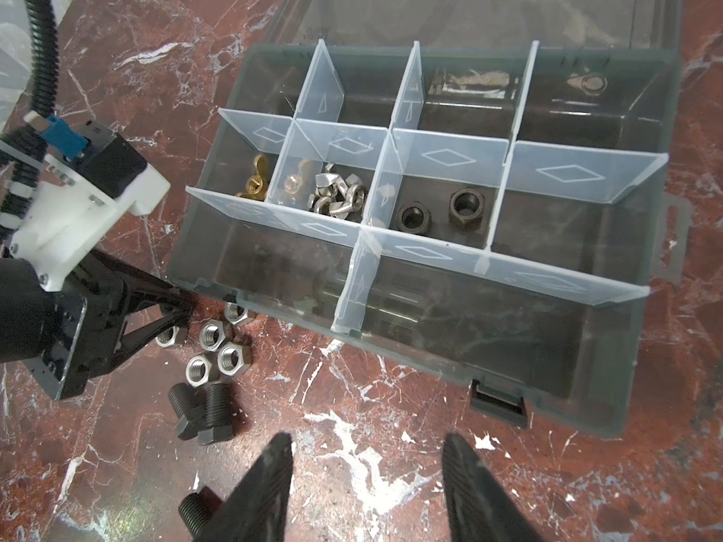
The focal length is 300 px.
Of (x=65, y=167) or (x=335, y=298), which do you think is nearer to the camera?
(x=65, y=167)

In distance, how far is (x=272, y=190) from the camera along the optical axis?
21.3 centimetres

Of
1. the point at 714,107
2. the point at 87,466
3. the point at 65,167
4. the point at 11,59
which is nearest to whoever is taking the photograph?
the point at 65,167

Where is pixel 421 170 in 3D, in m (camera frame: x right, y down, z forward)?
(0.046, -0.071, 0.233)

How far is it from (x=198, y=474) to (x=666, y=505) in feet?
1.027

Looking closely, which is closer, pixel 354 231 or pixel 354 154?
pixel 354 231

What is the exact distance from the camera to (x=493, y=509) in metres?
0.063

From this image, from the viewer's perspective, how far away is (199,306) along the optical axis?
0.282 m

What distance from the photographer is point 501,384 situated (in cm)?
15.9

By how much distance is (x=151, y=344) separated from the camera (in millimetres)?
288

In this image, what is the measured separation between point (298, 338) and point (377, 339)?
66mm

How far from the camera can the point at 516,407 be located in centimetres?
15.6

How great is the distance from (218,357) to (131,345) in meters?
0.061

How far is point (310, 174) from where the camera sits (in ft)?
0.834

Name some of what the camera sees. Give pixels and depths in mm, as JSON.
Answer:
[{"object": "black screw", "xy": [197, 509], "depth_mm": 228}]

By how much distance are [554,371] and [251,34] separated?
1.353ft

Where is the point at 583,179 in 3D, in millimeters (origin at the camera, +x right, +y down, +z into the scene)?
(134, -52, 184)

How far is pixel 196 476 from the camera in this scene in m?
0.248
